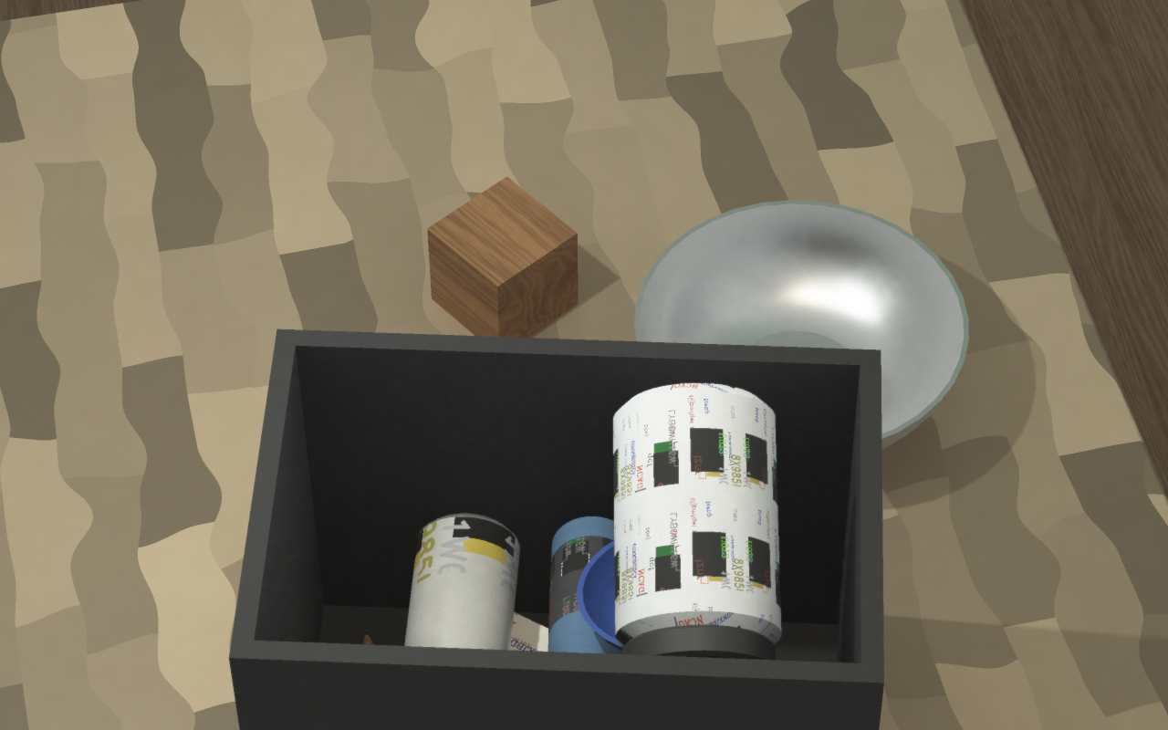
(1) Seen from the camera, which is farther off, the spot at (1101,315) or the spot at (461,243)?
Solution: spot at (1101,315)
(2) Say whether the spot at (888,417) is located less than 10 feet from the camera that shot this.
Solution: Yes.
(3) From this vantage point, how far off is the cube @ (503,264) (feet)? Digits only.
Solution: 6.2
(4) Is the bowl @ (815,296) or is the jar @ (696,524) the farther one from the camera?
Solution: bowl
